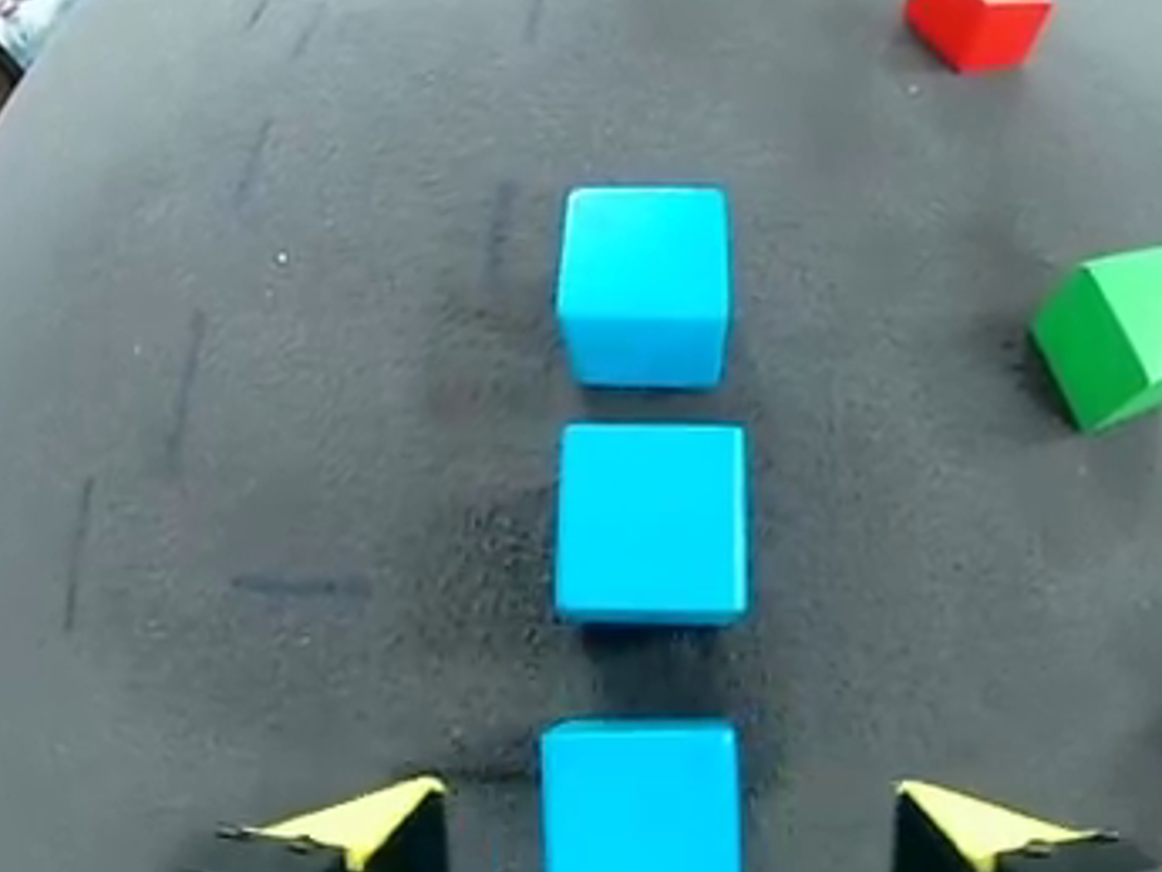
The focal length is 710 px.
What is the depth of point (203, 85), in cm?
17.7
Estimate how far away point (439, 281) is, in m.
0.155
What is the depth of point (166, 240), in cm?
16.2
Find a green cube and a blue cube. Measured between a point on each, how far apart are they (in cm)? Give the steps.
Green cube: at (1123, 331), depth ≈ 11.9 cm
Blue cube: at (644, 254), depth ≈ 12.2 cm
Difference across the image ≈ 9.8 cm
Depth difference = 12.2 - 11.9 = 0.3 cm
Total distance = √(difference across the image² + depth difference²) = √(9.8² + 0.3²) = 9.8 cm
